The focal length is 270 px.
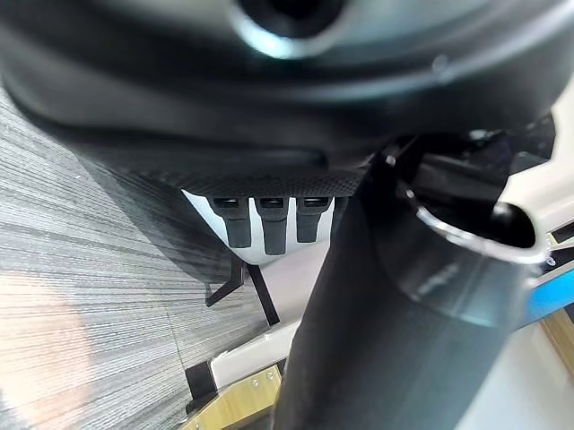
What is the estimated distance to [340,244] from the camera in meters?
0.073

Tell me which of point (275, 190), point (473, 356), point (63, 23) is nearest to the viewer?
point (63, 23)

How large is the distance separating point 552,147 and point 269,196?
0.263 feet

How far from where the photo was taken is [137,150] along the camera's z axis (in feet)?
0.200

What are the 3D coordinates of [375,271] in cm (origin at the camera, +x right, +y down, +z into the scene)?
(1.7, 1.1, 6.3)

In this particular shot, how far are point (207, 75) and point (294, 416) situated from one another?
3.92 inches

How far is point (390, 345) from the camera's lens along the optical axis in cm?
6.6

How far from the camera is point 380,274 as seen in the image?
2.44 inches

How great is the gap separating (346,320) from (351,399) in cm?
2.3

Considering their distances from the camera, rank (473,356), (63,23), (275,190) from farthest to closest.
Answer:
(275,190)
(473,356)
(63,23)

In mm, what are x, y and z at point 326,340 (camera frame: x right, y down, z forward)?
(7, 33, 78)

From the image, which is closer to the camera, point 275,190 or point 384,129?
point 384,129

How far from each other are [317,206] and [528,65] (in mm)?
84

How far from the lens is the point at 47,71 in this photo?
47 millimetres

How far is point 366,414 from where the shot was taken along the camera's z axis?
0.074 meters

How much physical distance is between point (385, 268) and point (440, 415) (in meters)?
0.044

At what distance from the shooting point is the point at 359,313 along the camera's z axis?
6.8 centimetres

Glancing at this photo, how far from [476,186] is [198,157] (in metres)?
0.063

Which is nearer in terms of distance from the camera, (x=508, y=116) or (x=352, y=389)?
(x=508, y=116)

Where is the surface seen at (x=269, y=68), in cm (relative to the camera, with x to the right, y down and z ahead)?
(-0.5, -2.6, 4.6)

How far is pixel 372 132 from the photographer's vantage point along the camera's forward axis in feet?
0.180

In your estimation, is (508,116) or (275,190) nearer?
(508,116)

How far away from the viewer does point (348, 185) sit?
3.41 inches
